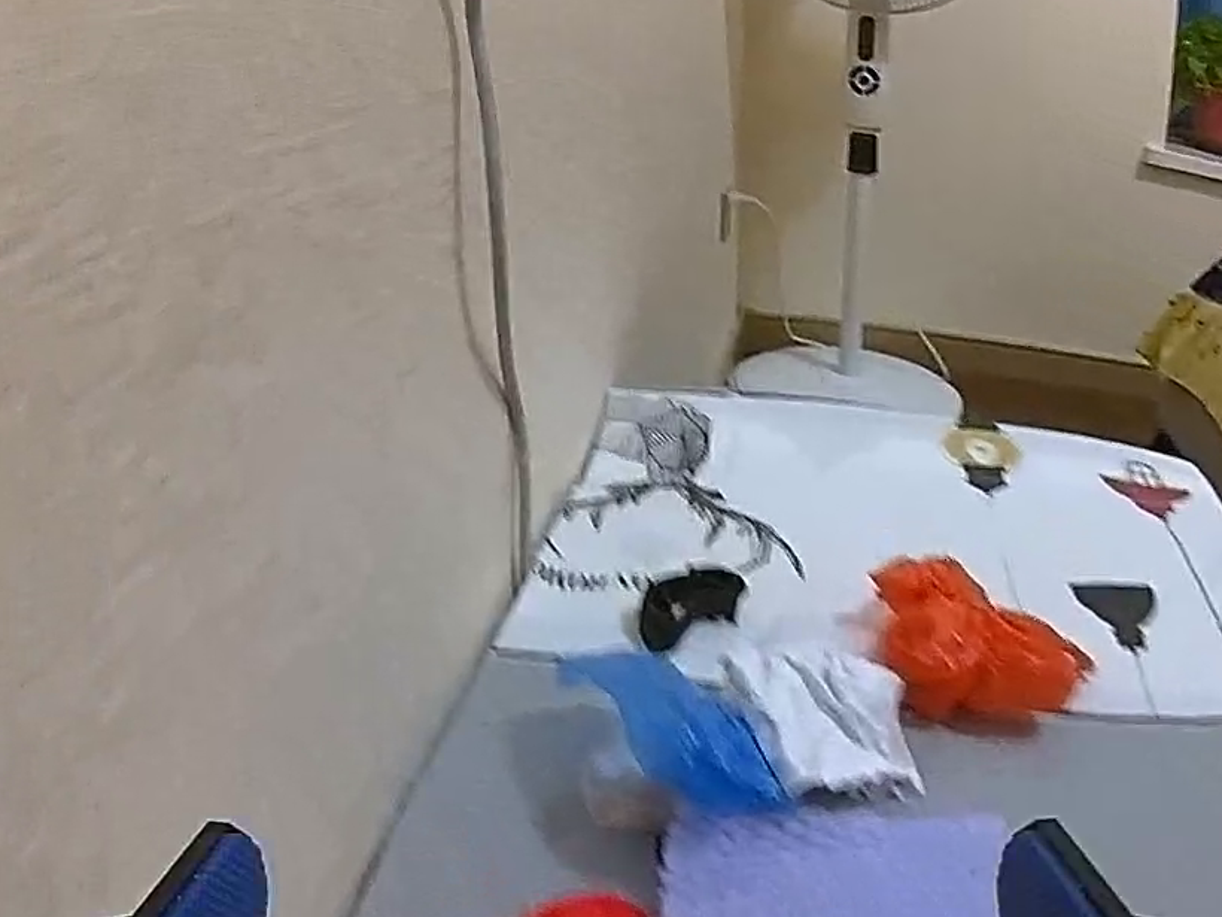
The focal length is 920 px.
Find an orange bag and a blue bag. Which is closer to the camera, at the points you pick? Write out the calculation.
Orange bag: pixel (969, 640), depth ≈ 41.5 cm
Blue bag: pixel (690, 720), depth ≈ 34.3 cm
Depths: 34.3 < 41.5
Closer to the camera: blue bag
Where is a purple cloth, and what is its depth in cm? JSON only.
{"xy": [829, 901], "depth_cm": 32.2}
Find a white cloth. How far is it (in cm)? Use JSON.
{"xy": [823, 714], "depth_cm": 39.5}
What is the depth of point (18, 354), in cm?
15.8
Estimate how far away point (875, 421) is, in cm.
68.1
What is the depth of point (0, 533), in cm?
15.9
